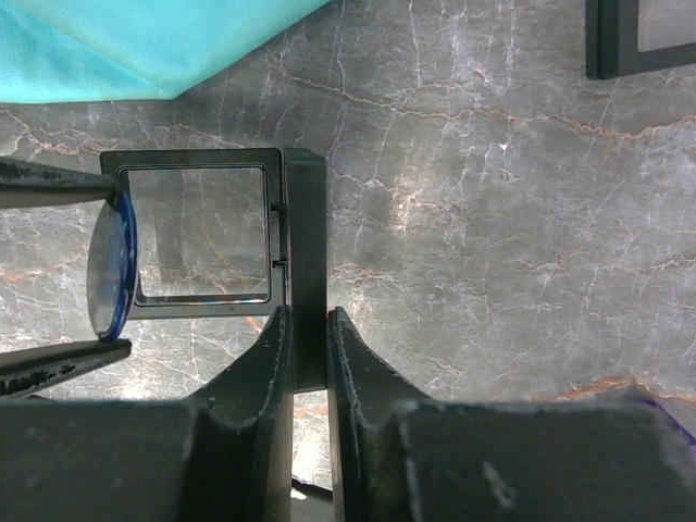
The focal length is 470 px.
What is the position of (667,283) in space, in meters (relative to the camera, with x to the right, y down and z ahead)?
(0.139, 0.010, 0.214)

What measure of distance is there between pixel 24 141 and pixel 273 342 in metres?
0.168

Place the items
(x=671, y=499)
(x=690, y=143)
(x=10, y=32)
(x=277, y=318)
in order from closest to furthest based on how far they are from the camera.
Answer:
(x=671, y=499) < (x=277, y=318) < (x=10, y=32) < (x=690, y=143)

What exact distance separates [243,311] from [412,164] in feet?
0.309

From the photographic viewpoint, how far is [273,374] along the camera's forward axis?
0.090 meters

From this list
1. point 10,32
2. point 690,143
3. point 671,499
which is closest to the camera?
point 671,499

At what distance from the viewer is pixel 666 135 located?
0.640ft

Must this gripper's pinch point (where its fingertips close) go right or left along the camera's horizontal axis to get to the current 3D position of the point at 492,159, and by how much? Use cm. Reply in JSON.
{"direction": "right", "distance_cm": 7.1}

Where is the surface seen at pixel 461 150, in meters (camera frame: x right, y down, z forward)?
(0.046, -0.046, 0.197)

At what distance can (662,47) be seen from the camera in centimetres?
18.6

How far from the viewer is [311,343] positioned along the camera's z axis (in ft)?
0.441

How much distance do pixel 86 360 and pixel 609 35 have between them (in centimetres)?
20.3

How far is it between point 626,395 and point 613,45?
0.157 metres

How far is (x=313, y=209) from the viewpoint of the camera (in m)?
0.125

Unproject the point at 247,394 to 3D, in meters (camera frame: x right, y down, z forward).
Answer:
(-0.017, 0.023, 0.079)

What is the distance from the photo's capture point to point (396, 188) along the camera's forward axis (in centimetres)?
20.2

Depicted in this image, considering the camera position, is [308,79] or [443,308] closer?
[308,79]

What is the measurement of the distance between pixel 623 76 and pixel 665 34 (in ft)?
0.062

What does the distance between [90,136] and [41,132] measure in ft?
0.073

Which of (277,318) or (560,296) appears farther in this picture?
(560,296)

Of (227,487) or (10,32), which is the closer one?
(227,487)

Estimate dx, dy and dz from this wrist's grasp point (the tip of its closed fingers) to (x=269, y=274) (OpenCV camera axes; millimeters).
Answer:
(-22, -12, 45)

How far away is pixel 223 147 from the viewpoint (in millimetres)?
197

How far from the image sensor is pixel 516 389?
0.231 meters

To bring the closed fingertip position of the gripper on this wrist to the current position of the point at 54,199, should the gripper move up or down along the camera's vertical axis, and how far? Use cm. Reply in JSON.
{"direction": "up", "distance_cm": 3.3}

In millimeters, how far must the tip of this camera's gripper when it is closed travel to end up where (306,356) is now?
17

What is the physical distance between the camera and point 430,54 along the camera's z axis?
0.611 feet
